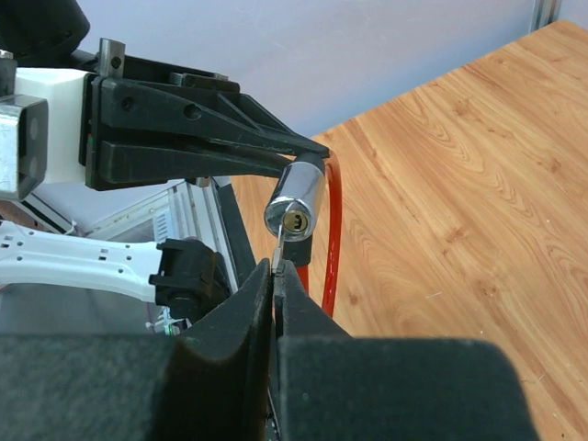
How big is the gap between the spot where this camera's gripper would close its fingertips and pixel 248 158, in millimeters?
99

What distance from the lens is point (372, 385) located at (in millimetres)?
32

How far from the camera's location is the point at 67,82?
7.45 inches

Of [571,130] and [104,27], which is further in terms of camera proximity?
[571,130]

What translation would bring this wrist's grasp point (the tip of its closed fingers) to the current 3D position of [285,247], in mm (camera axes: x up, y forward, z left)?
(4, 60, -2)

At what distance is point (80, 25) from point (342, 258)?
440 mm

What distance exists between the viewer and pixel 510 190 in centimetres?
56.8

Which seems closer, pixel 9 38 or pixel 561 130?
pixel 9 38

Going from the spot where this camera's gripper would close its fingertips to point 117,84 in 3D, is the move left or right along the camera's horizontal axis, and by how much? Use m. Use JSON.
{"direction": "left", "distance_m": 0.078}

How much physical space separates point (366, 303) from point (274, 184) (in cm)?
28.9

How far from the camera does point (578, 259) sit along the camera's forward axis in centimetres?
48.5

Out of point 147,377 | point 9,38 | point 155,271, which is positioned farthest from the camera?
point 155,271

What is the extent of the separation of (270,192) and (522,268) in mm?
409

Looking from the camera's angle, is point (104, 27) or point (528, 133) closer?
point (104, 27)

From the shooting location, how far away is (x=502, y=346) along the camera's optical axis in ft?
1.495

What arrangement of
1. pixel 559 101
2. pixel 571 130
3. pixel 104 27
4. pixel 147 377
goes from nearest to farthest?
pixel 147 377, pixel 104 27, pixel 571 130, pixel 559 101

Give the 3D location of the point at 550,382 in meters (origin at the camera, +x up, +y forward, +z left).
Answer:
(-0.174, 0.421, -0.275)

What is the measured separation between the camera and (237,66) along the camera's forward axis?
2.162 feet

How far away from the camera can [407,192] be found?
2.040 feet

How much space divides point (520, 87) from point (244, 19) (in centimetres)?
47.8

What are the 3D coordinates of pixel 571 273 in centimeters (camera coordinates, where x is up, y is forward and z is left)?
(-6.4, 47.8, -33.8)

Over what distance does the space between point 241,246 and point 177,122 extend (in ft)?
1.532

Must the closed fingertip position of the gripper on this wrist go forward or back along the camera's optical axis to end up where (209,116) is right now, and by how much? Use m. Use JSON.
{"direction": "forward", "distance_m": 0.064}

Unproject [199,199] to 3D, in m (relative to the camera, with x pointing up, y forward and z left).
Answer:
(0.040, 0.756, 0.180)

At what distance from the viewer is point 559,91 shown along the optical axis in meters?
0.644

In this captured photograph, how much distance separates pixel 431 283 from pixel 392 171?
21.1 cm

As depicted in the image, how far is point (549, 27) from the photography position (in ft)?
2.426
